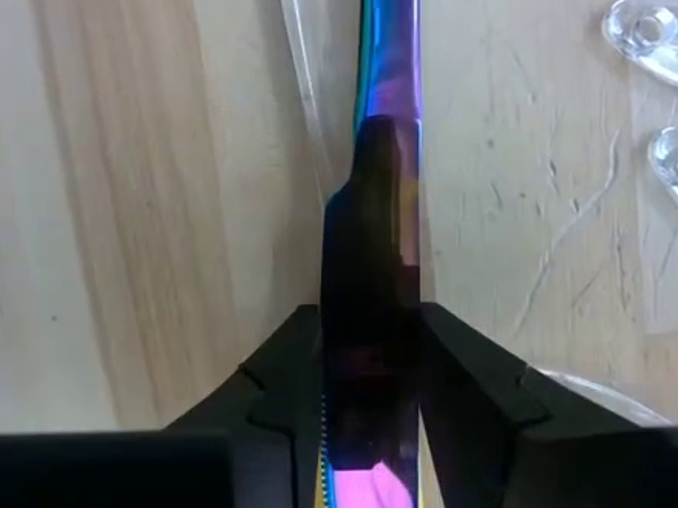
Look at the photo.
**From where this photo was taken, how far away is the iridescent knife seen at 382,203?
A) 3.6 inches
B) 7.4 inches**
A

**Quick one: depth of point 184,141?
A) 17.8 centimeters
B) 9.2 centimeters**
B

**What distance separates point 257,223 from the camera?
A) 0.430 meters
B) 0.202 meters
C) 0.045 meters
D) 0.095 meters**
D

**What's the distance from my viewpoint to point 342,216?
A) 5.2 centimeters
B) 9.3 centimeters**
B

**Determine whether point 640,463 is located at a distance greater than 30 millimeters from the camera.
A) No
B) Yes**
B

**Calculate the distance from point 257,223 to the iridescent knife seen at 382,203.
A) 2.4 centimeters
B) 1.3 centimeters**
A

